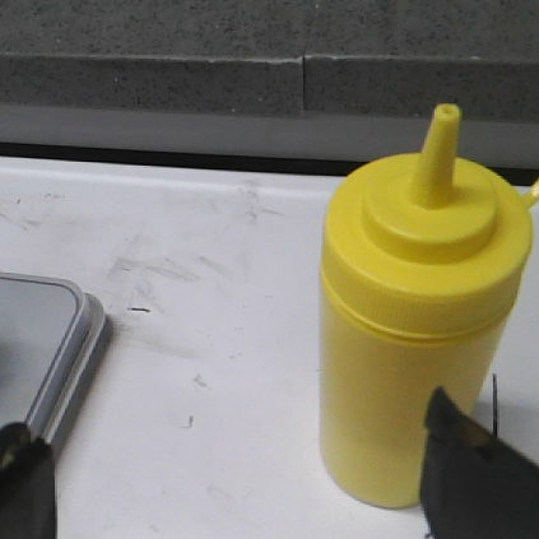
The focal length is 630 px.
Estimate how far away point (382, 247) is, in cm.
18.2
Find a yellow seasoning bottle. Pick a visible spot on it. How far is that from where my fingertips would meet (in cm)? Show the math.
Where the fingertips would meet: pixel (236, 463), depth ~ 11.7 cm
Yellow seasoning bottle: pixel (430, 232), depth ~ 17.5 cm
Forward = object depth - fingertip depth = 17.5 - 11.7 = 5.8 cm
Right of the fingertips ~ 5.5 cm
Down from the fingertips ~ -4.8 cm
Total distance = sqrt(forward**2 + right**2 + down**2) = sqrt(5.8**2 + 5.5**2 + (-4.8)**2) = 9.3 cm
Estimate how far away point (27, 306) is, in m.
0.358
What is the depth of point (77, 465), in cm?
33.4
